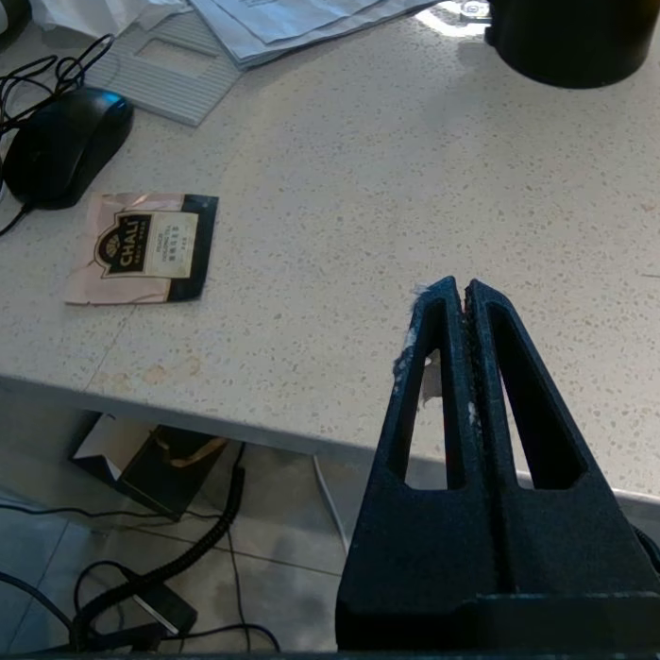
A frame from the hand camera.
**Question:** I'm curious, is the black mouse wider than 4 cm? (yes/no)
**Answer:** Yes

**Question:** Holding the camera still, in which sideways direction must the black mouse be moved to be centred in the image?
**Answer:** Right

